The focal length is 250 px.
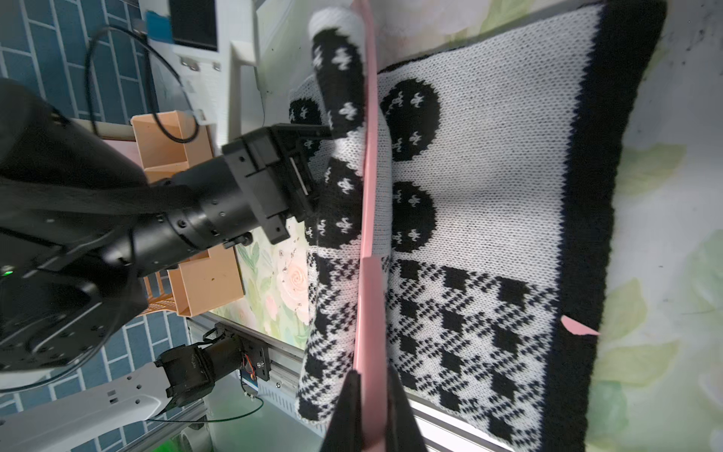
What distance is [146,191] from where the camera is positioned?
0.147 m

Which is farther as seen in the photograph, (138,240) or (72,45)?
(72,45)

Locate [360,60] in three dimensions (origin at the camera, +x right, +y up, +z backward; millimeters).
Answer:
(-2, 102, -161)

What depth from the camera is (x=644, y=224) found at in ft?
0.518

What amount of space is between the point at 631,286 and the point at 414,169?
0.167 meters

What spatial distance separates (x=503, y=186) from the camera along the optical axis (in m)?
0.184

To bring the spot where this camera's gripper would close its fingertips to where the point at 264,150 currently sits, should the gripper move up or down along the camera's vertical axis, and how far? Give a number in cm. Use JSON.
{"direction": "up", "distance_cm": 9.7}

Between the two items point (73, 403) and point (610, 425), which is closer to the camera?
point (610, 425)

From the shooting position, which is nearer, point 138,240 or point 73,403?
point 138,240

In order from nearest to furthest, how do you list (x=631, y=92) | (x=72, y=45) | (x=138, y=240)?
(x=631, y=92), (x=138, y=240), (x=72, y=45)

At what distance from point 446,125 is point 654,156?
0.408ft

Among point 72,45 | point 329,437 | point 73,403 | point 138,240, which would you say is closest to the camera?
point 329,437

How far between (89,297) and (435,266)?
0.248m

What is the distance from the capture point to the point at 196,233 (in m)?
0.176

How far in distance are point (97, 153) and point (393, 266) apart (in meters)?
0.218

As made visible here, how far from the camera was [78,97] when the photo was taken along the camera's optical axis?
0.545 m

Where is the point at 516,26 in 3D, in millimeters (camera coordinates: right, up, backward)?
(111, 141, -185)

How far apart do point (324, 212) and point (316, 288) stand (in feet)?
0.167

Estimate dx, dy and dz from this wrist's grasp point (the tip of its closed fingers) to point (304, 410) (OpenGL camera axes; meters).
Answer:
(-0.047, -0.076, -0.100)

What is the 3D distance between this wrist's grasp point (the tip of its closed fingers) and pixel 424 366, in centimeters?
17.7

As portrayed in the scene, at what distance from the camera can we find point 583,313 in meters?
0.166

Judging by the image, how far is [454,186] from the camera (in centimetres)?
20.6

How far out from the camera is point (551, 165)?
165mm

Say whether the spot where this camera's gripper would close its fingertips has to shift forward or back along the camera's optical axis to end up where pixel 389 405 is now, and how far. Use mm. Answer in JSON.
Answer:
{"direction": "back", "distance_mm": 22}

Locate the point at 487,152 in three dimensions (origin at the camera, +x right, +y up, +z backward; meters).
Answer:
(0.091, 0.056, -0.187)

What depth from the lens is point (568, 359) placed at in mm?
173

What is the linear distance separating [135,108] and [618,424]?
3.138 feet
